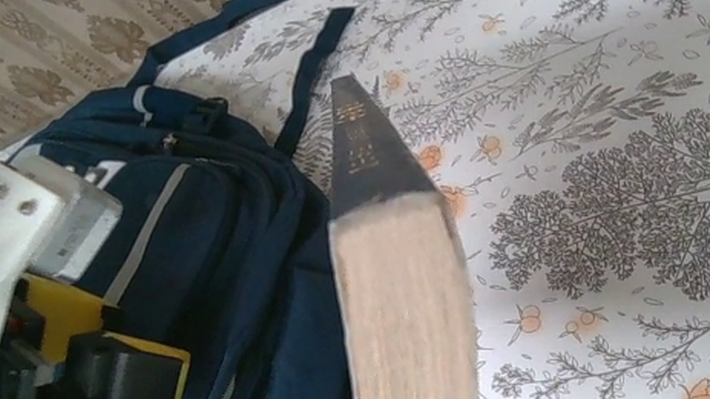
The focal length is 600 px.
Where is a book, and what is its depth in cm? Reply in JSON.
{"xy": [397, 253], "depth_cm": 4.7}
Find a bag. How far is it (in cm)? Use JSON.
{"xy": [213, 264], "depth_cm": 35.6}
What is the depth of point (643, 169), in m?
0.323
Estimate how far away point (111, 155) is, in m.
0.488
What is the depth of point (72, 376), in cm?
25.2
